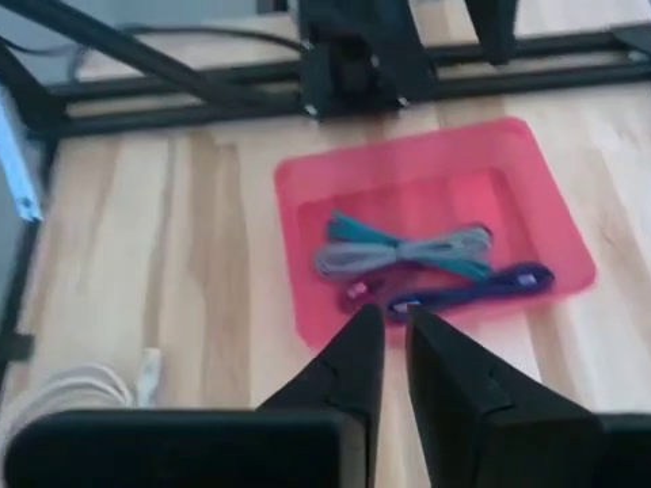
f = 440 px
Q1. Tell me if the spot at pixel (261, 155) is nearer to the camera than 20 cm.
A1. No

Q2. The spot at pixel (361, 288) from the spot at pixel (8, 91), distance?
A2. 42.1 cm

Q3. Compare the depth of the spot at pixel (8, 91) and the spot at pixel (149, 41). Which is farther?
A3. The spot at pixel (149, 41)

Q4. I'm trying to tell which is farther from the camera, the spot at pixel (361, 288) or the spot at pixel (601, 48).
A4. The spot at pixel (601, 48)

Q5. What's the camera depth reading for the spot at pixel (229, 190)?
A5. 50.1 cm

Q6. From the camera, how far is the spot at pixel (631, 75)?
A6. 50.5 cm

